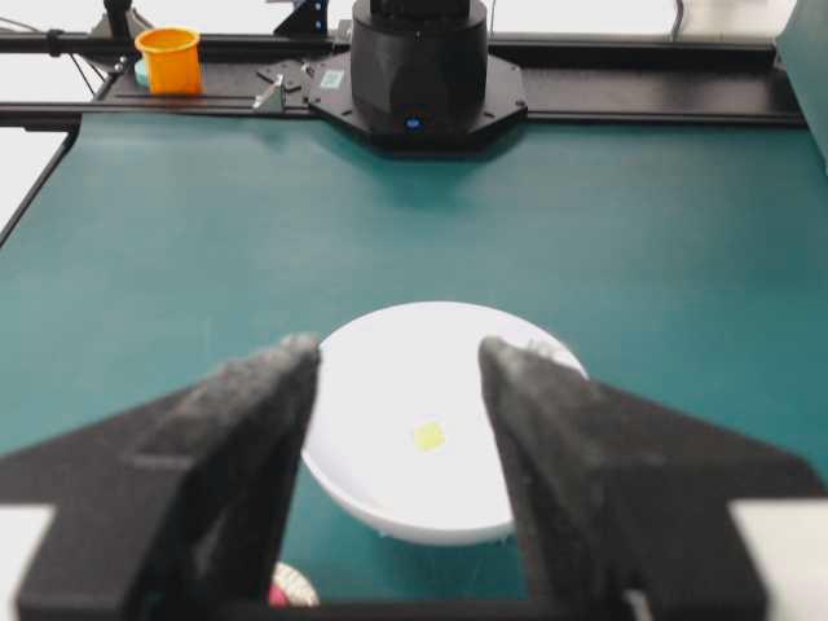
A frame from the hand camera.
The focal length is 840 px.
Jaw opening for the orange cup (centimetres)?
6.0 cm.
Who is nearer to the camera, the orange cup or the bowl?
The bowl.
